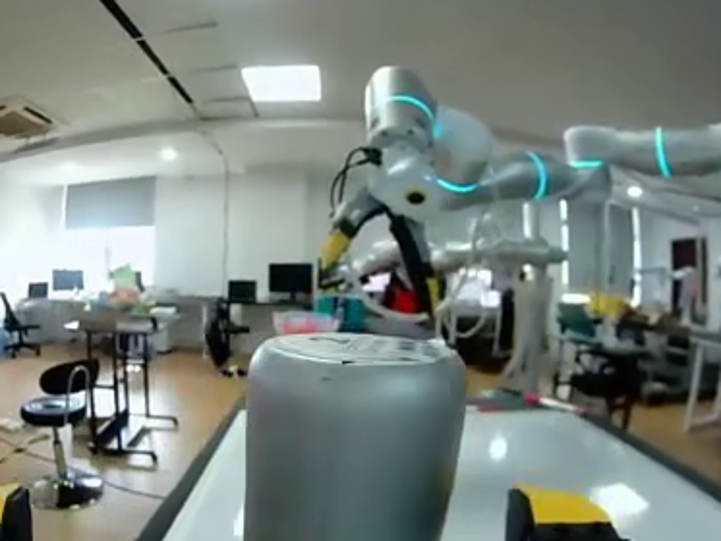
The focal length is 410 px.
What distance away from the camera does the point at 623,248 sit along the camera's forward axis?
4.305 meters

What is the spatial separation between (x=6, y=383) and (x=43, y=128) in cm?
261.6

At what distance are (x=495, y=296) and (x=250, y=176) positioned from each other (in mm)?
3266

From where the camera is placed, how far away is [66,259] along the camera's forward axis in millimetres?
4272

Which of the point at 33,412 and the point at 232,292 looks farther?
the point at 232,292

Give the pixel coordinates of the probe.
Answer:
[352, 516]

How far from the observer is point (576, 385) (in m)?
2.386

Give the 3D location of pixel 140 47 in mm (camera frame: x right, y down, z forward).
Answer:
(-1416, -1627, 2251)

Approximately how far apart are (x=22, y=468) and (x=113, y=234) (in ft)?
12.038

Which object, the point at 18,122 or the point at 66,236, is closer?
the point at 18,122

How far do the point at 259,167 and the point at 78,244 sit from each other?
254.4 cm

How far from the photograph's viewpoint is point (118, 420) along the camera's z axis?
75.98 inches

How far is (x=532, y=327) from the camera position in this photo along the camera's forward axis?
2252 millimetres

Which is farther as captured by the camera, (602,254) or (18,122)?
(602,254)

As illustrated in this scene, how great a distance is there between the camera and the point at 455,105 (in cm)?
352.2

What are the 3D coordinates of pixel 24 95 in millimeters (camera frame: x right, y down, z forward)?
(-2686, -1627, 2359)

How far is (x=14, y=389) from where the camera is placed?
8.014ft

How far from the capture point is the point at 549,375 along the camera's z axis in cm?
302.6
